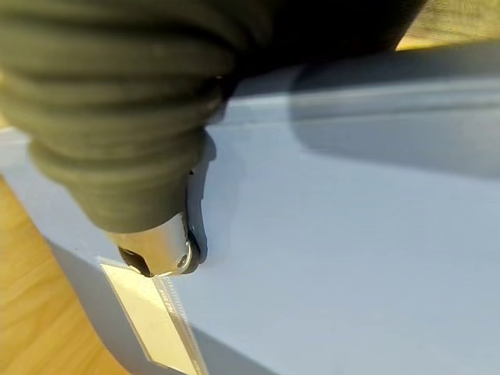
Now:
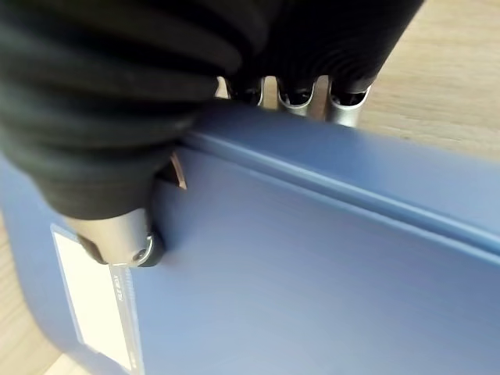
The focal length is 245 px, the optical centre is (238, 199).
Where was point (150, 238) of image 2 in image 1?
on the gripper
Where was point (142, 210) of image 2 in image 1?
on the gripper
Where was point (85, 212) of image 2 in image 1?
on the gripper
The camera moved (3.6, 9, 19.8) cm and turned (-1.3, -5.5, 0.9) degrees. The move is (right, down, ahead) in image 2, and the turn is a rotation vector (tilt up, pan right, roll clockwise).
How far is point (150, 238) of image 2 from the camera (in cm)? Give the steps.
Same point in image 1: it moves with the camera, so can't triangulate
Depth by eye: about 9.0 cm
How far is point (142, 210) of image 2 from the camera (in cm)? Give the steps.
Same point in image 1: it moves with the camera, so can't triangulate
Depth by eye: about 8.1 cm
